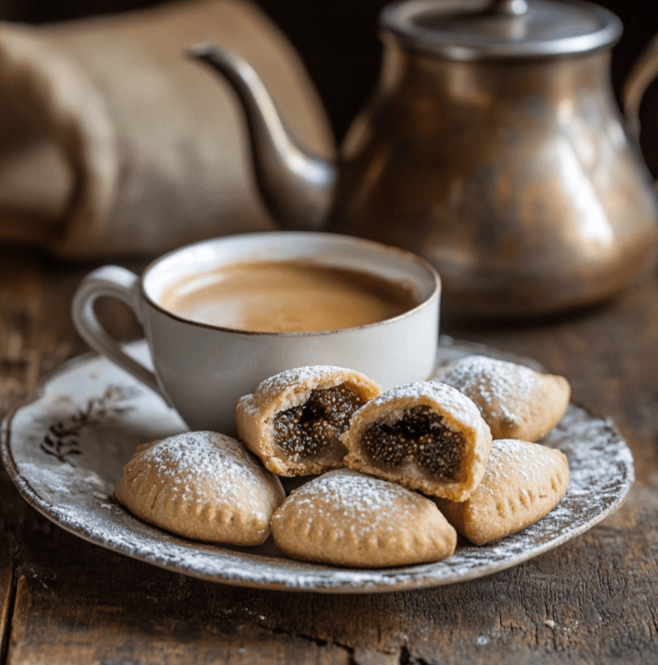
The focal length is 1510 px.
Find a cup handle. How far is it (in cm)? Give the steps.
Position in the image: (96, 331)
Edge pixels: (94, 271), (168, 403)
Size in pixels = √((168 − 94)² + (403 − 271)²) = 151 px
Actual size ≈ 5.0 cm
Depth = focal length × actual size ÷ size in pixels = 1510 × 5.0 ÷ 151 = 50.0 cm
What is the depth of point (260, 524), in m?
0.414
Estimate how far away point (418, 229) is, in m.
0.578
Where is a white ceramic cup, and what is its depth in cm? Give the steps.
Position in the image: (260, 355)
Edge pixels: (81, 336), (436, 314)
Size in pixels = √((436 − 81)² + (336 − 314)²) = 356 px
Actual size ≈ 11.1 cm
Depth = focal length × actual size ÷ size in pixels = 1510 × 11.1 ÷ 356 = 47.1 cm
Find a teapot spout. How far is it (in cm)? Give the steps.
Position in the image: (274, 149)
Edge pixels: (210, 44), (318, 227)
Size in pixels = √((318 − 210)² + (227 − 44)²) = 212 px
Actual size ≈ 8.6 cm
Depth = focal length × actual size ÷ size in pixels = 1510 × 8.6 ÷ 212 = 61.3 cm
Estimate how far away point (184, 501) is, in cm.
41.6
